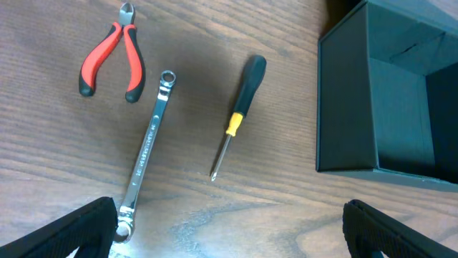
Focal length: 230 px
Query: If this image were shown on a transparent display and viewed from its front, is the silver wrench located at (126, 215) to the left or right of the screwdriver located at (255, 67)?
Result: left
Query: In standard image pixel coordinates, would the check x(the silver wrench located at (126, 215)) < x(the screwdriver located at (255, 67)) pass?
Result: yes
